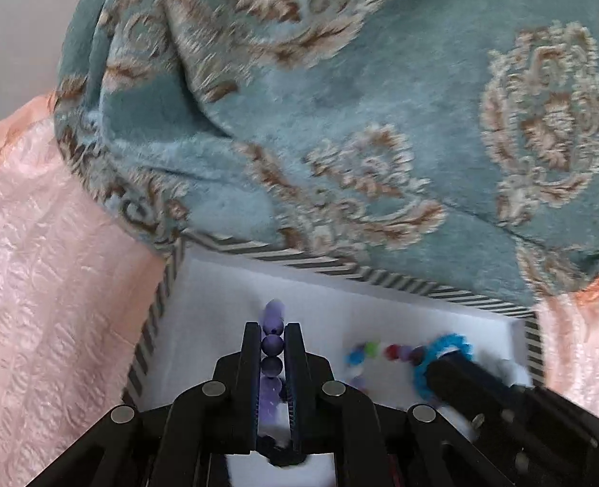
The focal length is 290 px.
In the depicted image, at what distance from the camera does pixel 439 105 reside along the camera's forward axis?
21.1cm

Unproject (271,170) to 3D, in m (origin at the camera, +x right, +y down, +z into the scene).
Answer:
(-0.022, -0.060, 0.239)

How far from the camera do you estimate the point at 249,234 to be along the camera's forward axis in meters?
0.224

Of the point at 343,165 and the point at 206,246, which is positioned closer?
the point at 206,246

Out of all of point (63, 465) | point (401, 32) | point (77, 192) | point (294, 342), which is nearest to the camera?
point (63, 465)

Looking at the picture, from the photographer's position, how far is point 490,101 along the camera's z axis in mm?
200

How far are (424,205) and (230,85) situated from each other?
19.3 cm

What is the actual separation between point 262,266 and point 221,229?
51mm

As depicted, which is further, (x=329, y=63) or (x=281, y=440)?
(x=329, y=63)

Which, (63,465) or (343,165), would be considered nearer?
(63,465)

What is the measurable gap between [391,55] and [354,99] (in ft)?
0.168

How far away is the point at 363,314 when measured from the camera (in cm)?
20.7

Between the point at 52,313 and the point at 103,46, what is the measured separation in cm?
20.5

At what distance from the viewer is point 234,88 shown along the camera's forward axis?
21.4 cm

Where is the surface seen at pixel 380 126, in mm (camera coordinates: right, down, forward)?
(70, -99, 232)

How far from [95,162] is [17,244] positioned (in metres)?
0.098

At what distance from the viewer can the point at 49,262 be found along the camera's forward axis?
164mm

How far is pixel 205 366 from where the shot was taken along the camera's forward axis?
162mm

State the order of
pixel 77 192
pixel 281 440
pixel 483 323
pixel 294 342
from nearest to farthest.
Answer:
1. pixel 294 342
2. pixel 281 440
3. pixel 77 192
4. pixel 483 323

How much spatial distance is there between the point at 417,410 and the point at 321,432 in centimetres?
2.7

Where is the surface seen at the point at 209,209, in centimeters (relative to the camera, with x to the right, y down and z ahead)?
(-7.0, -2.8, 22.4)

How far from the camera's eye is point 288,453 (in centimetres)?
14.2

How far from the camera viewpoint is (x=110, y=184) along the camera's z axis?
0.198 meters
